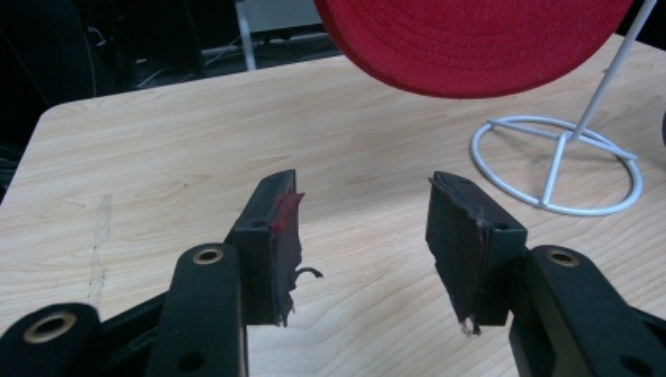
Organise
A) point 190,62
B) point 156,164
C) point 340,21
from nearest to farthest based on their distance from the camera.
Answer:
point 340,21
point 156,164
point 190,62

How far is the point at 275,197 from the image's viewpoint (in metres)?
0.091

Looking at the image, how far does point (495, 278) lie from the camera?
7.6 cm

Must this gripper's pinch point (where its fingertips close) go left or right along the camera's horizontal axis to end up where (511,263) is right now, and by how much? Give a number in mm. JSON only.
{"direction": "right", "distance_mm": 29}

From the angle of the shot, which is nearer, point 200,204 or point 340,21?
point 340,21

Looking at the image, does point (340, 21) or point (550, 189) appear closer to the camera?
point (340, 21)

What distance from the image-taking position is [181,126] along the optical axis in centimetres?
35.5

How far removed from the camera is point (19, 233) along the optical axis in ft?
0.827

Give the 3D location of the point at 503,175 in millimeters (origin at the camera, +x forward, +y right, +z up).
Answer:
(293, 147, 12)

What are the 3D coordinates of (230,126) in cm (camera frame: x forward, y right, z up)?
(35.4, -10.7, 6.5)

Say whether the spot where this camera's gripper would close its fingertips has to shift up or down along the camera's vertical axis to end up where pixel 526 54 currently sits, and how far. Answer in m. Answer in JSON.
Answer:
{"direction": "up", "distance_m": 0.068}

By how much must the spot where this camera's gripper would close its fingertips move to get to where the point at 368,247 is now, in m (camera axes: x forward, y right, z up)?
(0.126, 0.015, -0.034)

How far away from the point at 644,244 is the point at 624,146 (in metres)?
0.127

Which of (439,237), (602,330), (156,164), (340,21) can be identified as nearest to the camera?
(602,330)

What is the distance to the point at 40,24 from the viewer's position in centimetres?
106.2

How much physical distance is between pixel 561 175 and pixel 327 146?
8.14 inches

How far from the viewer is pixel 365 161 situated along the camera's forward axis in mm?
310

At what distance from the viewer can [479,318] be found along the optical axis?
0.260 feet

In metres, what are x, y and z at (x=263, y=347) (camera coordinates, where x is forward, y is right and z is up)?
(0.190, -0.039, -0.089)

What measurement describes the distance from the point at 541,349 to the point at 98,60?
150.8cm

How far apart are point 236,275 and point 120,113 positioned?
39.1 cm

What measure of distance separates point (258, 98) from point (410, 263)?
26.8cm

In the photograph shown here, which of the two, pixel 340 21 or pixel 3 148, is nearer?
pixel 340 21

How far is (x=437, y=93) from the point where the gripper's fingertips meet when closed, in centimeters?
7.1

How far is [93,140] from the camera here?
0.338 metres

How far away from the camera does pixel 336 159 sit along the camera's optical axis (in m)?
0.311

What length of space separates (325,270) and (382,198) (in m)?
0.080
